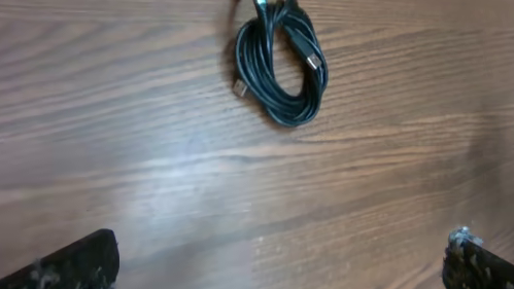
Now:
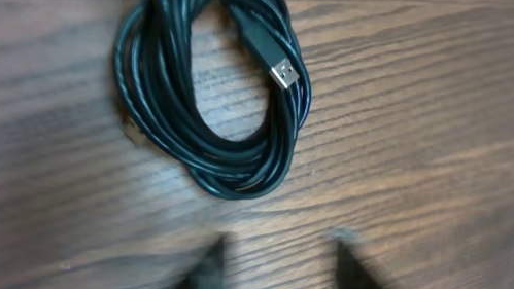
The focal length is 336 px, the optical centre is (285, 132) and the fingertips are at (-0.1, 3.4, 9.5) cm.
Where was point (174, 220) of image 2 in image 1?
[257, 139]
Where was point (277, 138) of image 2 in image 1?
[311, 97]
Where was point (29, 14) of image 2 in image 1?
[187, 30]
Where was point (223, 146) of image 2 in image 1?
[285, 97]
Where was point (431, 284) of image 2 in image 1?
[406, 198]
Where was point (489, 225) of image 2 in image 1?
[444, 167]
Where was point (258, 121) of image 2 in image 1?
[298, 90]
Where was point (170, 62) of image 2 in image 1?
[265, 51]
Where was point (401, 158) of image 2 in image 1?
[382, 118]
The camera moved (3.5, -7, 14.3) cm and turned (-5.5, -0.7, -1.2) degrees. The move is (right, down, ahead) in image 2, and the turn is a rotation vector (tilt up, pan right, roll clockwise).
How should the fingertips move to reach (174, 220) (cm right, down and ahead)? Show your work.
Same point in image 1: (257, 139)
Lens distortion: small
Without the rotation = (257, 139) rotated by (5.5, 0.7, 1.2) degrees = (261, 106)
Disparity in y = 106 − 220 = -114 px
Pixels from centre = 106 − 132 = -26 px
Depth = (focal length × move down − pixels from centre × move ahead) / disparity = (336 × (-7) − (-26) × 14.3) / (-114) = (-2352 − (-371.8)) / (-114) = -1980.2 / (-114) = 17.4 cm
Right of the camera = (x − centre x) × depth / focal length = (174 − 285) × 17.4 / 336 = -5.7 cm
Down from the camera = (y − centre y) × depth / focal length = (220 − 132) × 17.4 / 336 = 4.6 cm
Offset = (right, down, depth) − fingertips = (-5.7, 4.6, 17.4) − (-0.1, 3.4, 9.5) = (-5.6, 1.2, 7.9) cm
Would closing now pinch that exact spot? no
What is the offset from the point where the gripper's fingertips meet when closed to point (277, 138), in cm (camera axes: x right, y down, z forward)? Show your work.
Same point in image 1: (311, 97)
Lens distortion: small
Without the rotation = (311, 97) rotated by (5.5, 0.7, 1.2) degrees = (317, 65)
Disparity in y = 65 − 138 = -73 px
Pixels from centre = 65 − 132 = -67 px
Depth = (focal length × move down − pixels from centre × move ahead) / disparity = (336 × (-7) − (-67) × 14.3) / (-73) = (-2352 − (-958.1)) / (-73) = -1393.9 / (-73) = 19.1 cm
Right of the camera = (x − centre x) × depth / focal length = (277 − 285) × 19.1 / 336 = -0.5 cm
Down from the camera = (y − centre y) × depth / focal length = (138 − 132) × 19.1 / 336 = 0.3 cm
Offset = (right, down, depth) − fingertips = (-0.5, 0.3, 19.1) − (-0.1, 3.4, 9.5) = (-0.4, -3.1, 9.6) cm
Would closing now pinch that exact spot? no
